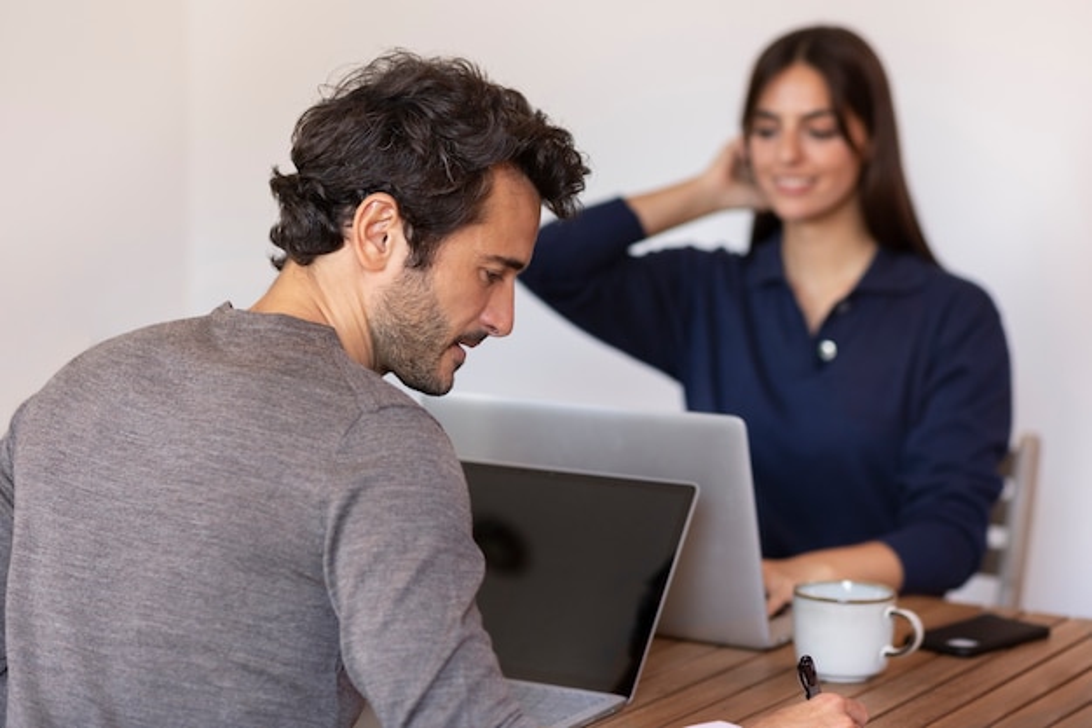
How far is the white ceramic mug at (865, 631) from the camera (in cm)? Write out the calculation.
Edges: (793, 631), (924, 631)
Real size parallel to the image plane ~ 11.6 cm
Size in the image = 924 - 793 = 131 px
Focal length ~ 2820 px
Depth = focal length * real size / size in the image = 2820 * 11.6 / 131 = 249.7 cm
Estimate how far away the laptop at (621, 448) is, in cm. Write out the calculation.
Edges: (422, 399), (787, 640)
Real size parallel to the image plane ~ 40.2 cm
Size in the image = sqrt((787 - 422)**2 + (640 - 399)**2) = 437 px
Depth = focal length * real size / size in the image = 2820 * 40.2 / 437 = 259.4 cm
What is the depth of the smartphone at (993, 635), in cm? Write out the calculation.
Edges: (925, 650), (1036, 624)
Real size parallel to the image plane ~ 10.6 cm
Size in the image = sqrt((1036 - 925)**2 + (650 - 624)**2) = 114 px
Depth = focal length * real size / size in the image = 2820 * 10.6 / 114 = 262.2 cm
